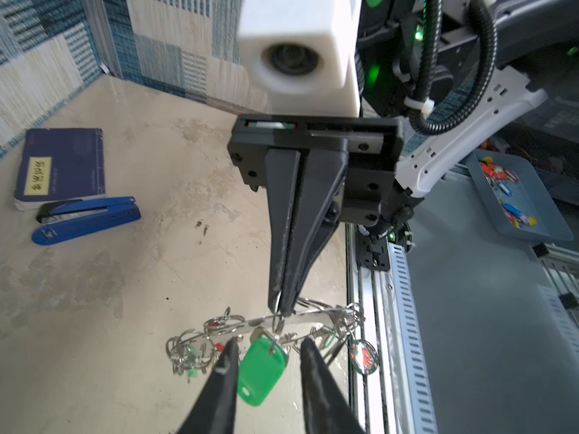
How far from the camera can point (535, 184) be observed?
785 millimetres

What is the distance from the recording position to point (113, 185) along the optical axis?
460 millimetres

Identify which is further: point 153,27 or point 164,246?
point 153,27

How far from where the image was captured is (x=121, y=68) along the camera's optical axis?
2.227 ft

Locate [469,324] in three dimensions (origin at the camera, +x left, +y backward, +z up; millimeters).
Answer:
(-351, -517, -196)

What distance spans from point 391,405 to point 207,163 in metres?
0.549

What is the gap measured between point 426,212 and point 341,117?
0.615m

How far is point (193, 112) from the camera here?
2.097 feet

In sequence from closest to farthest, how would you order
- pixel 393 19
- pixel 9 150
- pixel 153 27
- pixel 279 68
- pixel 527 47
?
pixel 279 68 → pixel 393 19 → pixel 527 47 → pixel 9 150 → pixel 153 27

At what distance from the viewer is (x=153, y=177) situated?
49.5 cm

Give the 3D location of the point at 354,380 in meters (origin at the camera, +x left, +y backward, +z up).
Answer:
(-0.102, -0.410, -0.246)

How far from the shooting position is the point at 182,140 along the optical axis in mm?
574

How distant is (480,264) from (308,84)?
2.268 ft

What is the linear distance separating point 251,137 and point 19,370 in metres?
0.423

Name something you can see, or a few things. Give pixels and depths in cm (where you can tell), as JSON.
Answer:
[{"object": "blue notebook", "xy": [61, 165], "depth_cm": 43.6}, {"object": "green-tagged key", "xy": [262, 370]}]

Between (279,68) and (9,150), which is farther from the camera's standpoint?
(9,150)

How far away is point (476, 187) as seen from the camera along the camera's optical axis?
77.0 cm

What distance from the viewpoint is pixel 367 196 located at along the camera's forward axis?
0.169 m
